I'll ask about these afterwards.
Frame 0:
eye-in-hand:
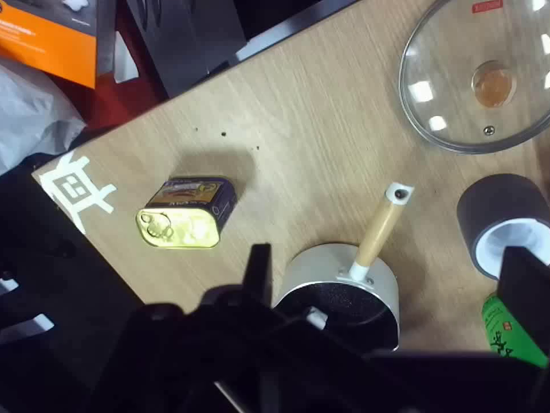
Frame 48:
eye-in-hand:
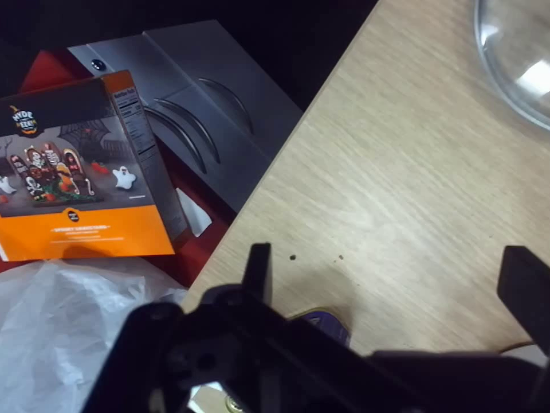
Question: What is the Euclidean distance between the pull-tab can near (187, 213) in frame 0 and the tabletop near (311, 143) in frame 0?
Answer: A string stretched from the pull-tab can near (187, 213) in frame 0 to the tabletop near (311, 143) in frame 0 would measure 16.2 cm.

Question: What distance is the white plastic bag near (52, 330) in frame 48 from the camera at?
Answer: The distance between the camera and the white plastic bag near (52, 330) in frame 48 comes out to 61.6 cm.

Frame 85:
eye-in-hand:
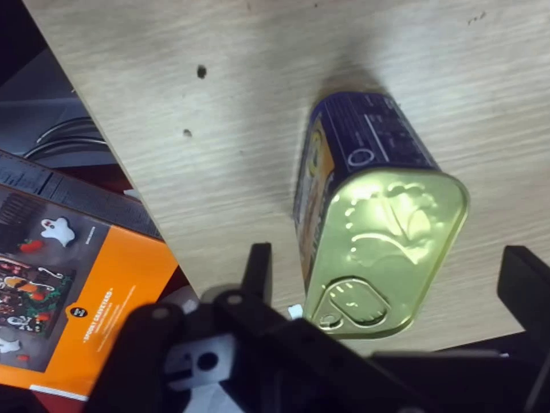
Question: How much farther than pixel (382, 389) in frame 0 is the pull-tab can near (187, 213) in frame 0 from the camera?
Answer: Subtracting the depth of pixel (382, 389) in frame 0 from that of the pull-tab can near (187, 213) in frame 0 gives 41.2 cm.

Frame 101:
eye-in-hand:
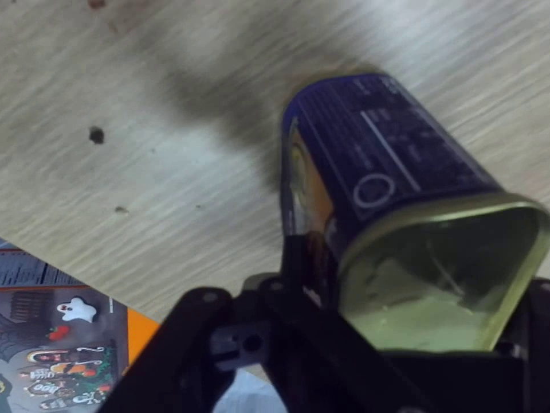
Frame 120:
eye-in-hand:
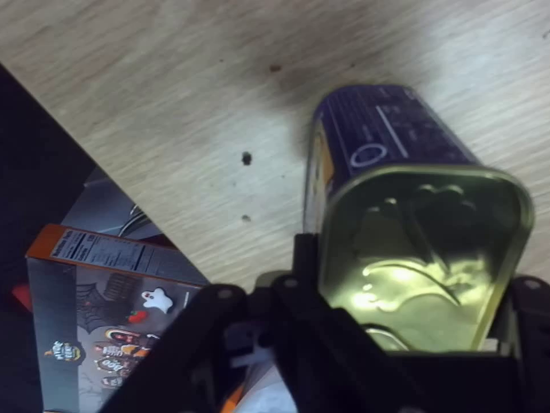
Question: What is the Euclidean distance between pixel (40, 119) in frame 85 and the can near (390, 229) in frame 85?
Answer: Pixel (40, 119) in frame 85 and the can near (390, 229) in frame 85 sit about 57.2 cm from each other.

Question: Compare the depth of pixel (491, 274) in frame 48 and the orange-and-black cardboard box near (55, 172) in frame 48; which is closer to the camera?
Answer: From the camera's viewpoint, the closer of pixel (491, 274) in frame 48 and the orange-and-black cardboard box near (55, 172) in frame 48 is pixel (491, 274) in frame 48.

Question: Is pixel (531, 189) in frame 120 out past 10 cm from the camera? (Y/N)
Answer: Y

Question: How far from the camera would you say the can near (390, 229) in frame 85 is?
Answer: The distance between the camera and the can near (390, 229) in frame 85 comes out to 15.8 cm.

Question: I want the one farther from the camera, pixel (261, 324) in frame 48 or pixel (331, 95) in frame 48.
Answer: Looking at pixel (261, 324) in frame 48 and pixel (331, 95) in frame 48, the one further back is pixel (331, 95) in frame 48.

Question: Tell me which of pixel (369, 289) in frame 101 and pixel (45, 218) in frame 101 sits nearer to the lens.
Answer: Looking at pixel (369, 289) in frame 101 and pixel (45, 218) in frame 101, what sits nearer the lens is pixel (369, 289) in frame 101.

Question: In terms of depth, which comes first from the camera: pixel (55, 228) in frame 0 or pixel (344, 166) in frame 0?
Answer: For pixel (55, 228) in frame 0 versus pixel (344, 166) in frame 0, closer to the camera is pixel (344, 166) in frame 0.

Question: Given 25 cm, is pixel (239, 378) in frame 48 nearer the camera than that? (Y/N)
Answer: Y

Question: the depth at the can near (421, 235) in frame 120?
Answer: Along the camera's viewing axis, the can near (421, 235) in frame 120 is 11.2 cm out.

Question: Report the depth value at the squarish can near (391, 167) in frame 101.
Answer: From the lens, the squarish can near (391, 167) in frame 101 is about 11.0 cm away.

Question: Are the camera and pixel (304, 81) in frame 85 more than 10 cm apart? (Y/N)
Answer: Y

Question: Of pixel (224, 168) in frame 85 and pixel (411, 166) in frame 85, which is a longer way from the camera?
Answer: Of the pair pixel (224, 168) in frame 85 and pixel (411, 166) in frame 85, the one farther out is pixel (224, 168) in frame 85.

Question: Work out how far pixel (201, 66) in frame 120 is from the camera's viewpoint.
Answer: Seen from the camera, pixel (201, 66) in frame 120 lies at a depth of 15.9 cm.

